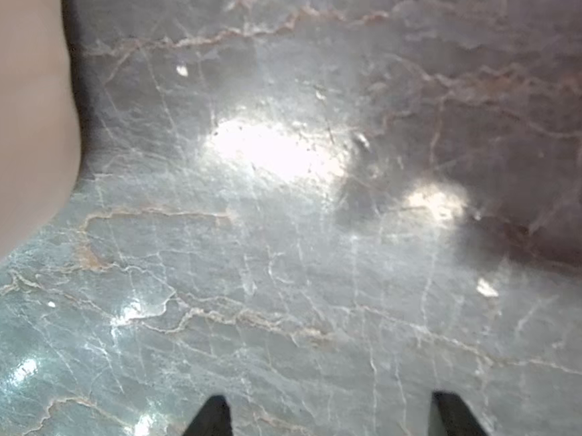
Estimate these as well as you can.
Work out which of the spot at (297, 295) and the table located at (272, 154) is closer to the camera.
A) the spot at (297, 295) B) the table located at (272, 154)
B) the table located at (272, 154)
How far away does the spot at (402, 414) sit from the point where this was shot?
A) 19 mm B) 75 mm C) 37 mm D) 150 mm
D) 150 mm
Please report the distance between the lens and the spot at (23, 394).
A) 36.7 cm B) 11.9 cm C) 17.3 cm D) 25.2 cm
D) 25.2 cm
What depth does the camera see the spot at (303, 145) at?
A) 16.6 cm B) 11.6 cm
B) 11.6 cm
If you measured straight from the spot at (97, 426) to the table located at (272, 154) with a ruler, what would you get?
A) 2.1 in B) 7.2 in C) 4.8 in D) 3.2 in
B) 7.2 in
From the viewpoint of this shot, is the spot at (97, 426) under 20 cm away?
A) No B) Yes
A) No
